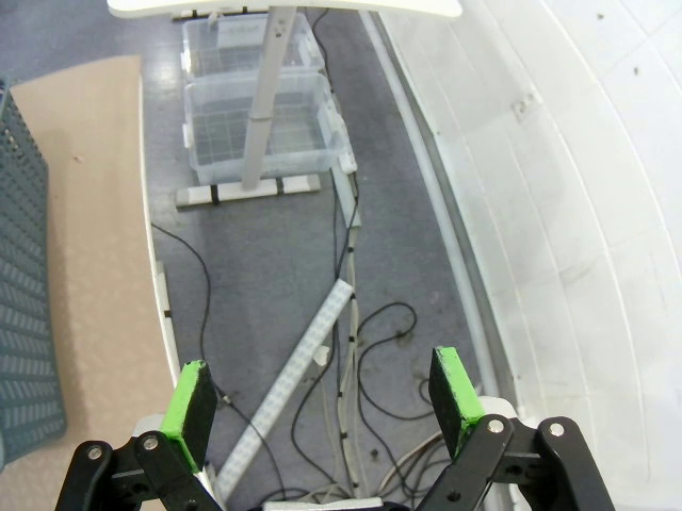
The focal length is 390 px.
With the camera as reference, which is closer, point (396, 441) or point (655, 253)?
point (655, 253)

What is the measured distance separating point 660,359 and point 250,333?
1165 mm

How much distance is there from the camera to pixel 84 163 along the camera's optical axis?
321mm

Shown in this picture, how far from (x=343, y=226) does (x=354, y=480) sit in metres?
0.860

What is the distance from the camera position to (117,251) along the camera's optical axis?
0.310 meters

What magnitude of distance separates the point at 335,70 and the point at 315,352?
3.897ft

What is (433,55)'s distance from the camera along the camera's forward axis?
137.3 cm

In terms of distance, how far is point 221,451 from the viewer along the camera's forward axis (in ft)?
3.389

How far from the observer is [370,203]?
55.24 inches

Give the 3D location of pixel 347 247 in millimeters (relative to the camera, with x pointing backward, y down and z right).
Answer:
(-1330, -63, 22)

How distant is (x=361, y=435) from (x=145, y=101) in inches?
57.33

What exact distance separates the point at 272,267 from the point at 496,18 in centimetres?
111.1

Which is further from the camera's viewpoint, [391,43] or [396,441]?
[391,43]

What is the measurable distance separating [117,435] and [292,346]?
922mm

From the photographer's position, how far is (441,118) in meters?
1.429

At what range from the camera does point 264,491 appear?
1024 mm

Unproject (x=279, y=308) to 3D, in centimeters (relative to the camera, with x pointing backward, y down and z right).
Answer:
(-120.8, 13.3, -19.5)

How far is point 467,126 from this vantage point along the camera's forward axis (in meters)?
1.300

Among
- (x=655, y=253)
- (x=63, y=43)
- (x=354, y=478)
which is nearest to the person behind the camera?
(x=655, y=253)

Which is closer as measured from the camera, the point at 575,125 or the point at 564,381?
the point at 575,125

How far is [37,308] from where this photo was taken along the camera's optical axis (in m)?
0.252

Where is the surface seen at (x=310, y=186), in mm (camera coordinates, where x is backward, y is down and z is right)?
(-1343, -279, -108)

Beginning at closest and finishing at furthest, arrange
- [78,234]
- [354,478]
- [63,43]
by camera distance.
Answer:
1. [78,234]
2. [354,478]
3. [63,43]
